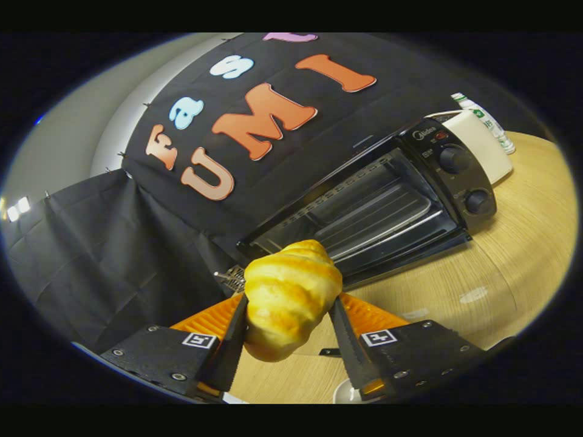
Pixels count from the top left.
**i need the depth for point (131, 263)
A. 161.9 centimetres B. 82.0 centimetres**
B. 82.0 centimetres

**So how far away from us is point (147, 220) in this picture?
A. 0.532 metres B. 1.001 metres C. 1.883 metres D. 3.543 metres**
B. 1.001 metres

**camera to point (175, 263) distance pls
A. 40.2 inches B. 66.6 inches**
A. 40.2 inches

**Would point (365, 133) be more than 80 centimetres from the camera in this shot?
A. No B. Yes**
A. No

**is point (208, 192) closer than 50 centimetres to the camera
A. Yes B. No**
B. No

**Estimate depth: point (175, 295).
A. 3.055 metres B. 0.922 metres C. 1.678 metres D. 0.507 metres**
B. 0.922 metres

